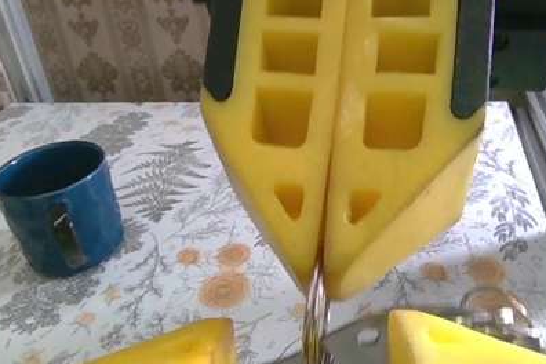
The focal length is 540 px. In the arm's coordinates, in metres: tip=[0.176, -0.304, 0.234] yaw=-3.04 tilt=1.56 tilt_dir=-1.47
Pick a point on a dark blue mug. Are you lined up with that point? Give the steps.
Dark blue mug: pixel (55, 197)
Going straight down, the gripper lands at: (311, 340)
Error right in the image ≈ -0.202 m
Error up in the image ≈ 0.270 m
Image right, in the arm's axes = (cos(yaw), sin(yaw)) = (cos(-3.04), sin(-3.04)) = (-0.995, -0.101)
Image up, in the arm's axes = (-sin(yaw), cos(yaw)) = (0.101, -0.995)
Move = error right * image right + error up * image up = -0.202 * (-0.995, -0.101) + 0.270 * (0.101, -0.995) = (0.228, -0.248) m
Target = tip + move = (0.176, -0.304) + (0.228, -0.248) = (0.404, -0.552) m
Length of the move = sqrt(0.228^2 + (-0.248)^2) = 0.337 m
Lined up (within 0.02 m)? 0.337 >= 0.02, so no
